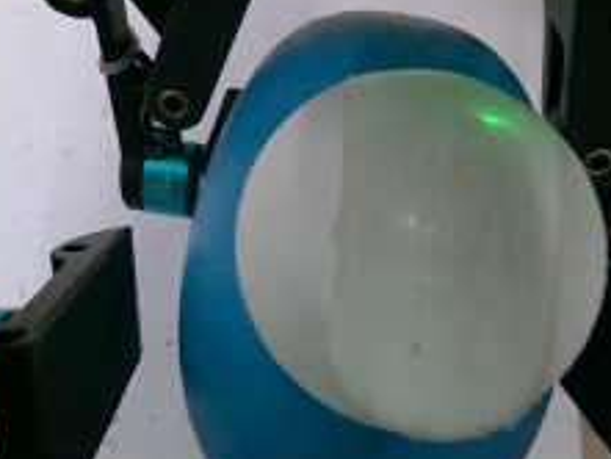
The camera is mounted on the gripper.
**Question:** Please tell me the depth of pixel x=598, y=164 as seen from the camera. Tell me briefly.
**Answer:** About 11.1 cm from the camera.

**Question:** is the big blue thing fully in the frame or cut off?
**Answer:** cut off at the bottom

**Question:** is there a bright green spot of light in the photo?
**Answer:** yes, there is

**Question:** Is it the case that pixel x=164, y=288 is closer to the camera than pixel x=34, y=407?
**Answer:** no

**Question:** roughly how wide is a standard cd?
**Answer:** a standard cd is about 12 centimetres across.

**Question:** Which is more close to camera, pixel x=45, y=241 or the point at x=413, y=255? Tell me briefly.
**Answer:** Should be the point at x=413, y=255.

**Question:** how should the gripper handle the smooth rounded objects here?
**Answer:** grip gently and evenly so they don't slip

